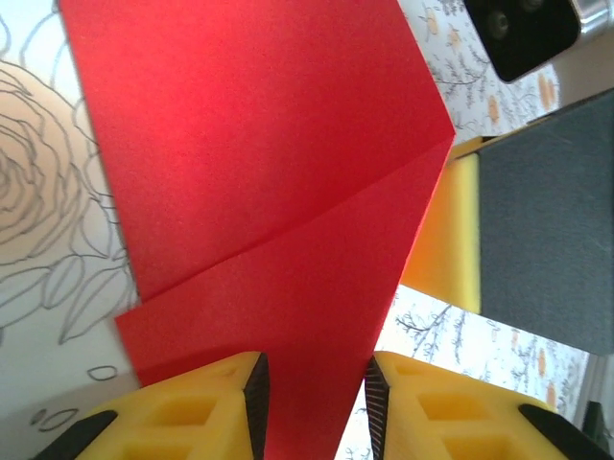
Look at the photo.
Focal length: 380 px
Operator: Work out how far the gripper fingertips are from the white floral-printed table cover at x=64, y=270. Report lengths in cm. Roughly is fine.
Robot: 6
Operator: Check the distance from my fingertips to the bright red paper sheet at x=273, y=133. Report lengths in cm. Roughly is fine.
Robot: 6
